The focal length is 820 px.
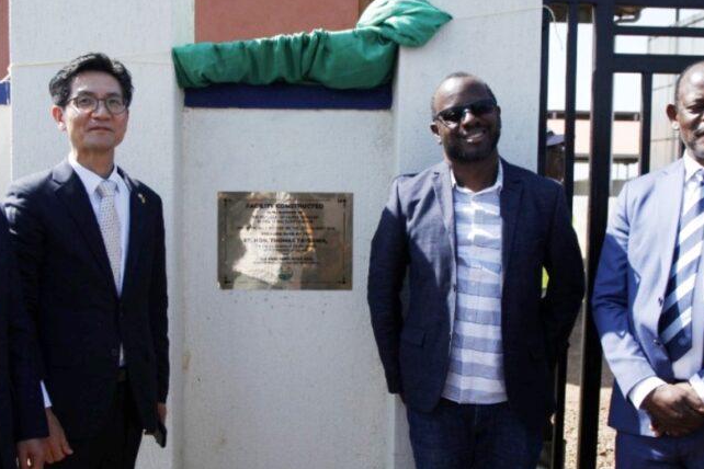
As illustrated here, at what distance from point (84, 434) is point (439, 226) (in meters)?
1.37

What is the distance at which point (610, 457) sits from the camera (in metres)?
5.50

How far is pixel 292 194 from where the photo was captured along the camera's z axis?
3.40 m

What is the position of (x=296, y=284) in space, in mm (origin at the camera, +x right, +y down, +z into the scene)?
(-232, 209, 3412)

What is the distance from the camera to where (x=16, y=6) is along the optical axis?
316 centimetres

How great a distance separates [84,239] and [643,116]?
7.63ft

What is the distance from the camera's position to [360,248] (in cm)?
341

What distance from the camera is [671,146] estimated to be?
1405cm

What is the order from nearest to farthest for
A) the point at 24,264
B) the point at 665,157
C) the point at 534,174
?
1. the point at 24,264
2. the point at 534,174
3. the point at 665,157

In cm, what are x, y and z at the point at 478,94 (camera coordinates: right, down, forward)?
(43, -48, 283)

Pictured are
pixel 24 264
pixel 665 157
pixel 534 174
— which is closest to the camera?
pixel 24 264

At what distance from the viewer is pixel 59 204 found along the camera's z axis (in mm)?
2564

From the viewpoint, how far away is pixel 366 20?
130 inches

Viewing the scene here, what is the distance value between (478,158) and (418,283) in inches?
19.1

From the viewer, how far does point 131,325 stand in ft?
8.73

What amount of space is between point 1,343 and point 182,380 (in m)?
1.25

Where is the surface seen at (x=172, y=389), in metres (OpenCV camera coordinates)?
(-0.73, 0.63, 3.31)

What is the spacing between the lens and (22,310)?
2.37 metres

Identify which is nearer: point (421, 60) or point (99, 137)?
point (99, 137)

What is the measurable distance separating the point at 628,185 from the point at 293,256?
52.4 inches

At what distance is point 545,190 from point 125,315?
1.51 meters

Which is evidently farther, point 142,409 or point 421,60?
point 421,60
